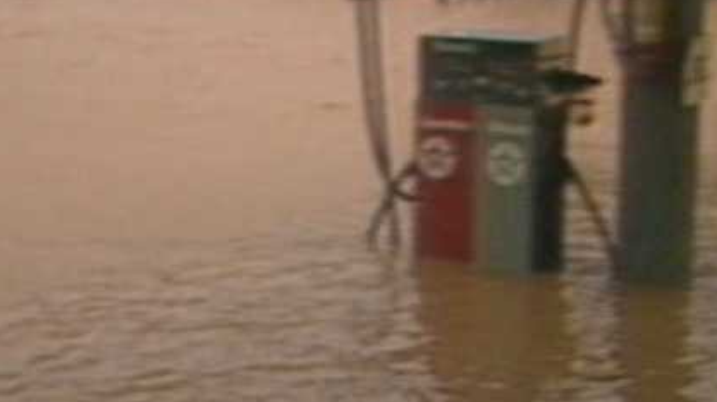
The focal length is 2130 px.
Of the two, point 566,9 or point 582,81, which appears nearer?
point 582,81

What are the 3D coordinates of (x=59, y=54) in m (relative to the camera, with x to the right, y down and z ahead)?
(-3.59, -1.76, 25.50)

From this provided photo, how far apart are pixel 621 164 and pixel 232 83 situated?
39.6 feet

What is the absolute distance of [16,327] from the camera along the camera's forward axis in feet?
29.9

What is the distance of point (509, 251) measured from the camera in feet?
32.5

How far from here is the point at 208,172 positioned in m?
14.5

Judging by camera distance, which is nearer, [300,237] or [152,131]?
[300,237]

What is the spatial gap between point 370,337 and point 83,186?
5637 mm

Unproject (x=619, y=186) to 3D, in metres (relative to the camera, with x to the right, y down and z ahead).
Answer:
(1.20, -0.07, 9.84)

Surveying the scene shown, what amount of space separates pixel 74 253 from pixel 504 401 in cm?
411

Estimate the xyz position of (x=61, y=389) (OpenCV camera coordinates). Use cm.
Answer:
(-109, 69, 783)

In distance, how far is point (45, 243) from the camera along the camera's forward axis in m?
11.5

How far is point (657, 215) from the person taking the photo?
969 cm

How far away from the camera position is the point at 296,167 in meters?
14.7

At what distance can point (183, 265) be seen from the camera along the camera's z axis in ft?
35.2

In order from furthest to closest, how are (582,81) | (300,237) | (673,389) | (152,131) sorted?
(152,131) → (300,237) → (582,81) → (673,389)

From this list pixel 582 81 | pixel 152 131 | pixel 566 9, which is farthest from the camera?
pixel 566 9

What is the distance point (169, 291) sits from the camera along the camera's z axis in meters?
10.0

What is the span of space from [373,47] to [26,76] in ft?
37.4

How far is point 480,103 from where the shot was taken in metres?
9.78

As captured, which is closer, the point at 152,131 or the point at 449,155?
the point at 449,155

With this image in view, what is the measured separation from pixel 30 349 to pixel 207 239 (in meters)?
3.09

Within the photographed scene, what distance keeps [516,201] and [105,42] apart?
17.7m
